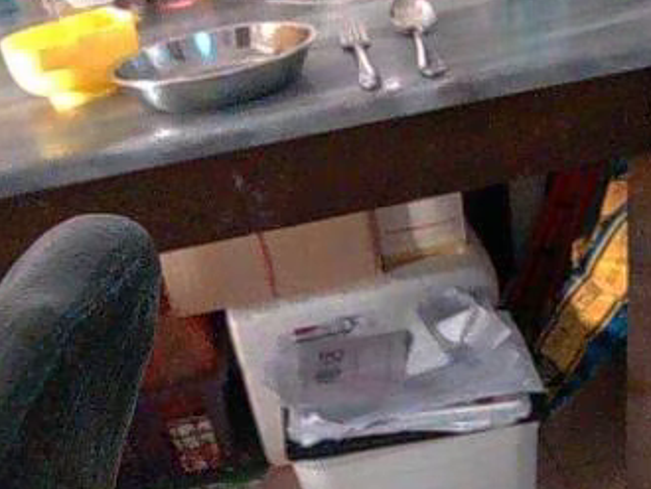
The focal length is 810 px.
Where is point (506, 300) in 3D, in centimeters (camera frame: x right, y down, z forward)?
(27.1, 8.4, 119.1)

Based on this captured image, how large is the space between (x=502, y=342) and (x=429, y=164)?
48.5 cm

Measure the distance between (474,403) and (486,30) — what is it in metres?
0.48

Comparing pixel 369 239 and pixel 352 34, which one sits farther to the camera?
pixel 369 239

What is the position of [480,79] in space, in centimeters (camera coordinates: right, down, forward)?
(10.7, -11.4, 54.6)

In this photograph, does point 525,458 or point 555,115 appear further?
point 525,458

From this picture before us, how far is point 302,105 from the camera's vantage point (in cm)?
55.7

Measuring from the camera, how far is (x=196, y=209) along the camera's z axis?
0.59m

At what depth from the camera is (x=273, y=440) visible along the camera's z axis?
1230 millimetres

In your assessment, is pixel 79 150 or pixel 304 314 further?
pixel 304 314

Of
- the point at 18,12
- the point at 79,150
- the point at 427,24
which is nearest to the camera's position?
the point at 79,150

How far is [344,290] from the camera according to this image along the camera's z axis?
113.8cm

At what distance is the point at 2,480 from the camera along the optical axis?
0.06 m

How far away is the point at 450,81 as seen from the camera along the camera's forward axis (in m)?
0.55

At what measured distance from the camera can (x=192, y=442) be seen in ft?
4.11

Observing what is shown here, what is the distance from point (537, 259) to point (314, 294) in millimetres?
341

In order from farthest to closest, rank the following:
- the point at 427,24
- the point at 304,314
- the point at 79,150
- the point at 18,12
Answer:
the point at 304,314, the point at 18,12, the point at 427,24, the point at 79,150

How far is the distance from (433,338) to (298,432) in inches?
8.31

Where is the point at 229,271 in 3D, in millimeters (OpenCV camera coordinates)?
(-131, 36, 1127)

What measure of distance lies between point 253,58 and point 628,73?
0.30 m

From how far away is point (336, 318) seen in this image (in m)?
1.12

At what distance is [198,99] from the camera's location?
22.41 inches

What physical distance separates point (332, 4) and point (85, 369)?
31.82 inches
